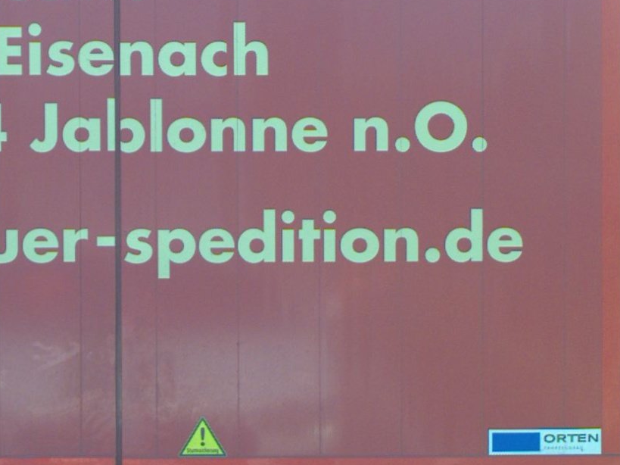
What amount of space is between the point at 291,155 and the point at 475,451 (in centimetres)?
88

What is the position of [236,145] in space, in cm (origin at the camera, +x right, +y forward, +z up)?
(-18, 650, 22)

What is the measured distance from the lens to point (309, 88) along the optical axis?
6.44 m

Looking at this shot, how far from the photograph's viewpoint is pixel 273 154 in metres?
6.48

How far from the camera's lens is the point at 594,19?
20.8ft

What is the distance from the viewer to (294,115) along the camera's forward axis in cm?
635

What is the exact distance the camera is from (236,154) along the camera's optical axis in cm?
650

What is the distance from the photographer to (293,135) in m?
6.37

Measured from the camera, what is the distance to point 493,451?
261 inches

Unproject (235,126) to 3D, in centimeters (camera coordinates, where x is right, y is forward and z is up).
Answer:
(-19, 646, 26)

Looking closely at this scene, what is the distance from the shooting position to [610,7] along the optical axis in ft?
20.5

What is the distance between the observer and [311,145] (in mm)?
6433

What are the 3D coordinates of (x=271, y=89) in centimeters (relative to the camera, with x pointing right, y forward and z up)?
(-10, 647, 35)
